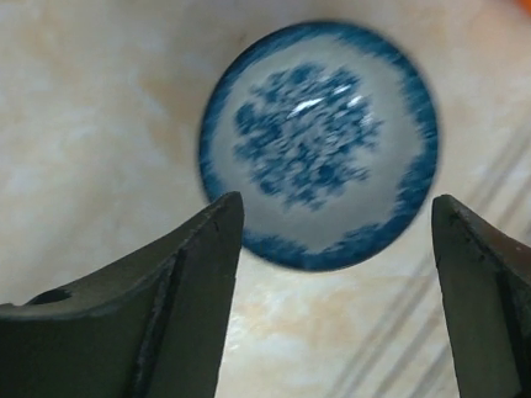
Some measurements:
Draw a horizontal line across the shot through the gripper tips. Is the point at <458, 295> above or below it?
below
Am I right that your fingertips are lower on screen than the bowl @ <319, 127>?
yes
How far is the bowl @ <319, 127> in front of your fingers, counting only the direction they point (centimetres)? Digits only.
10.1
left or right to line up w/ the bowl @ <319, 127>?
left
